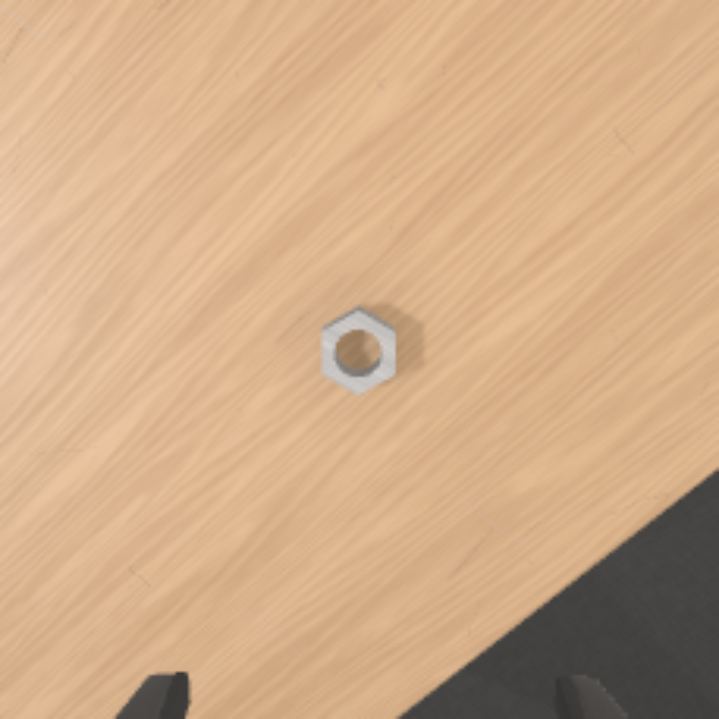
I need the actual distance from the spot at (704, 394) to the spot at (67, 268), not the on-screen one. Roughly is fine. Spell it out. Twenty-nine centimetres.
Estimate the camera's range to the nut near (353, 375). Roughly is fine. Spell it out. Thirty-seven centimetres.
the camera and the spot at (664, 315) less than 20 centimetres apart? Answer yes or no. No.
Please report the distance between the lens and the spot at (67, 268). Roughly is fine. Spell it out. Thirty-eight centimetres.
Guess how far the spot at (635, 76) is from the lens. Roughly is fine. Spell it out. Thirty-six centimetres.
So is the spot at (704, 394) further from the camera than 21 centimetres, would you say? Answer yes or no. Yes.
Compute the depth of the spot at (136, 306) in camera coordinates. Roughly is fine. Spell it out. Thirty-eight centimetres.
